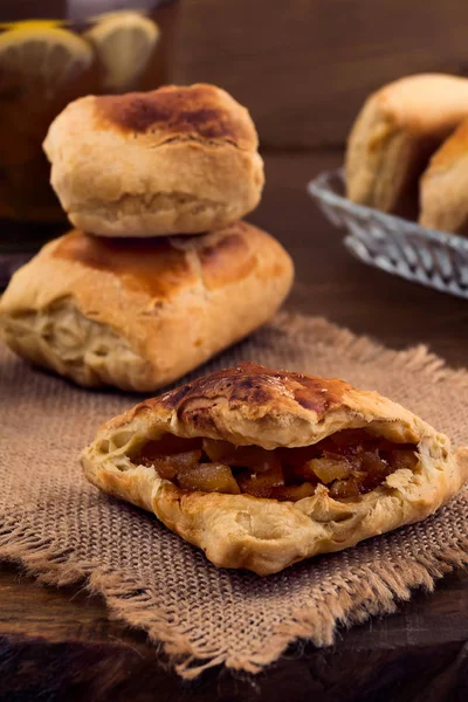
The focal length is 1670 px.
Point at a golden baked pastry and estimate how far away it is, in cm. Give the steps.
Position in the image: (156, 162)
Edges: (50, 162), (261, 159)
Size in pixels = √((261 − 50)² + (162 − 159)²) = 211 px
Physical size ≈ 8.4 cm
Depth = focal length × physical size / size in pixels = 1670 × 8.4 / 211 = 66.5 cm
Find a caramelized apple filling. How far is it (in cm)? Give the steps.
Position in the image: (281, 465)
Edges: (133, 460), (417, 462)
Size in pixels = √((417 − 133)² + (462 − 460)²) = 284 px
Physical size ≈ 9.3 cm
Depth = focal length × physical size / size in pixels = 1670 × 9.3 / 284 = 54.7 cm
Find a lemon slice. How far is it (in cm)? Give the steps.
Position in the image: (123, 47)
Edges: (117, 91), (126, 12)
Size in pixels = √((126 − 117)² + (91 − 12)²) = 80 px
Physical size ≈ 3.7 cm
Depth = focal length × physical size / size in pixels = 1670 × 3.7 / 80 = 77.2 cm
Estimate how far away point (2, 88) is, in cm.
75.2
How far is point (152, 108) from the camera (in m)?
0.672
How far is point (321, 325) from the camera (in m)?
0.766
